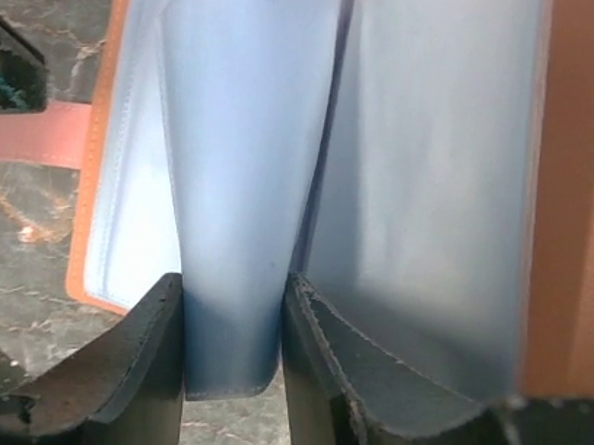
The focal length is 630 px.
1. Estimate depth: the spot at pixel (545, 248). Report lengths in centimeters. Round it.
Estimated at 13 centimeters.
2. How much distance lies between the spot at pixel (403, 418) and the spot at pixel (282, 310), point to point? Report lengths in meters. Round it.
Approximately 0.08 meters.
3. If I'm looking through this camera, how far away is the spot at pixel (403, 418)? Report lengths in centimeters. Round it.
7 centimeters or so.
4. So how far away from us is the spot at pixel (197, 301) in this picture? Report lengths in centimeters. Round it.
Roughly 14 centimeters from the viewpoint.
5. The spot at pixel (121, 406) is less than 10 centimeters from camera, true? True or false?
true
